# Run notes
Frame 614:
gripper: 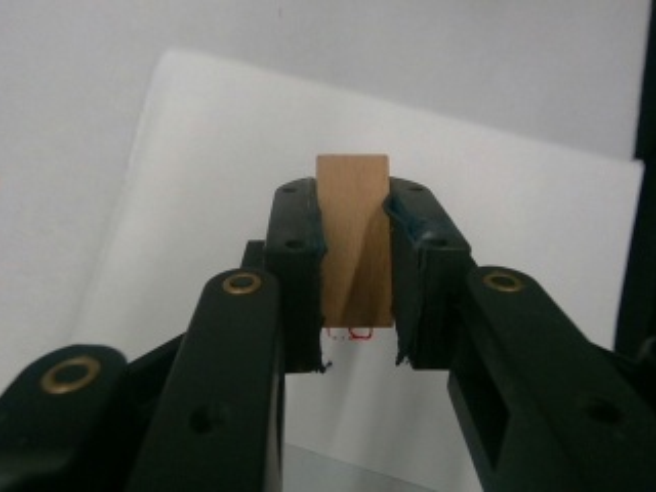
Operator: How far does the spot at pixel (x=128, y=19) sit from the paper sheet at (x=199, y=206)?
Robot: ~7.4 cm
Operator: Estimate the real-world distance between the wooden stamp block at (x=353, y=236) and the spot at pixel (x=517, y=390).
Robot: ~5.2 cm
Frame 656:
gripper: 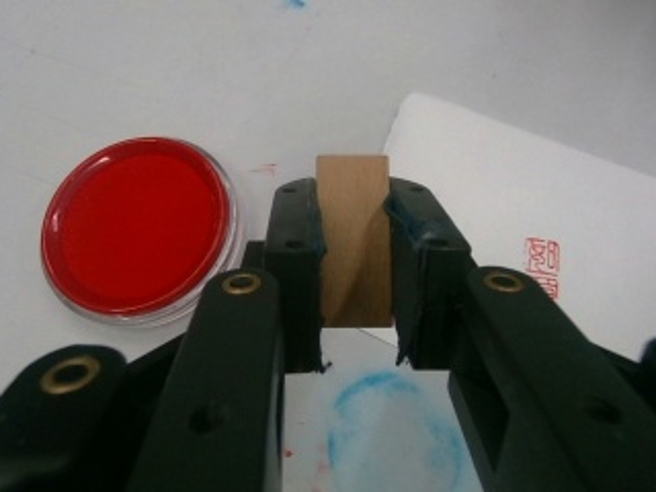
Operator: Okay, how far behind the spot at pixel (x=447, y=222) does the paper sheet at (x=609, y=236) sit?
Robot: ~8.2 cm
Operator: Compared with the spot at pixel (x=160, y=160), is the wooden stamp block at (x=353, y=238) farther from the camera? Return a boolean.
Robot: False
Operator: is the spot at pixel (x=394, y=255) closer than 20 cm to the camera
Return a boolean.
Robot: True
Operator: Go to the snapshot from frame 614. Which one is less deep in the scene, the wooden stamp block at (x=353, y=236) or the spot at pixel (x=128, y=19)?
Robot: The wooden stamp block at (x=353, y=236)
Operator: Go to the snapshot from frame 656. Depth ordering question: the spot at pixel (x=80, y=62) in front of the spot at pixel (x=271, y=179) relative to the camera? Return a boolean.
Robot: False
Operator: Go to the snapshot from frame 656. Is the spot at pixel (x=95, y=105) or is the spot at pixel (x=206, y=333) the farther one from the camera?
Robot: The spot at pixel (x=95, y=105)
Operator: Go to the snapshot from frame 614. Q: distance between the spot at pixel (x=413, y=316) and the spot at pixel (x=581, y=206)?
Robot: ~8.1 cm
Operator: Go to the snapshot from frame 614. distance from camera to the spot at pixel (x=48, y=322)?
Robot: ~13.0 cm
